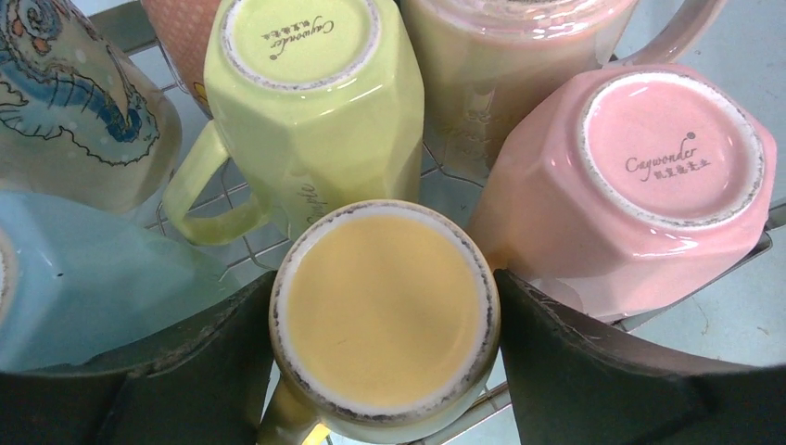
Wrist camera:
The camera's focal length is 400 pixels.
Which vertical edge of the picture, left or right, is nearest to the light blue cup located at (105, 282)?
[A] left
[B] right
A
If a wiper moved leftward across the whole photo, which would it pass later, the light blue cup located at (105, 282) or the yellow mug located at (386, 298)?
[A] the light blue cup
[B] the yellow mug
A
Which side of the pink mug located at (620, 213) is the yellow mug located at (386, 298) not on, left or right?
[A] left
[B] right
B
